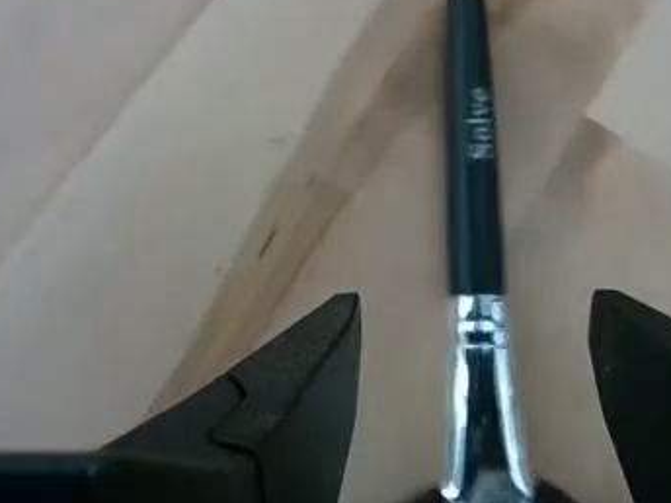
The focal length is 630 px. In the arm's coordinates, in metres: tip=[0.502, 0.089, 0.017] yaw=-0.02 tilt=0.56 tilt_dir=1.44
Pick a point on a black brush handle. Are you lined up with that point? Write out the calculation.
Black brush handle: pixel (474, 203)
Spot straight below the gripper: (464, 321)
Error right in the image ≈ 0.003 m
Error up in the image ≈ 0.024 m
Image right, in the arm's axes = (cos(yaw), sin(yaw)) = (cos(-0.02), sin(-0.02)) = (1.000, -0.020)
Image up, in the arm's axes = (-sin(yaw), cos(yaw)) = (0.020, 1.000)
Move = error right * image right + error up * image up = 0.003 * (1.000, -0.020) + 0.024 * (0.020, 1.000) = (0.003, 0.024) m
Goal = tip + move = (0.502, 0.089) + (0.003, 0.024) = (0.505, 0.113) m
Length of the move = sqrt(0.003^2 + 0.024^2) = 0.024 m
Lined up (within 0.02 m)? 0.024 >= 0.02, so no
